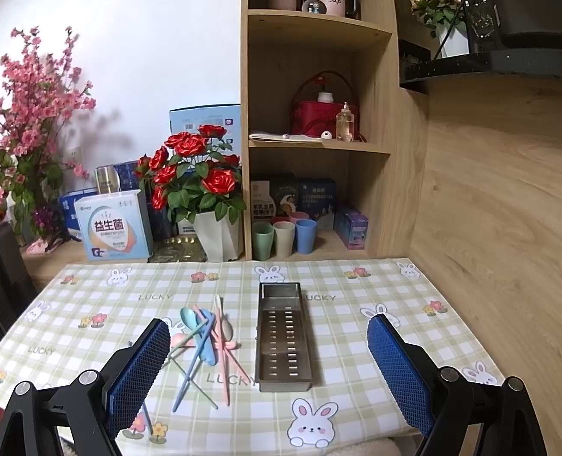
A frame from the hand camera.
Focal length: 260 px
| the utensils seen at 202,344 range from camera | 448 mm. |
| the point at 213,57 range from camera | 863 mm. |
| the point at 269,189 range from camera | 931 mm. |
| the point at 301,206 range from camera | 1031 mm. |
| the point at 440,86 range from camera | 583 mm. |
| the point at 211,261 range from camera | 825 mm. |
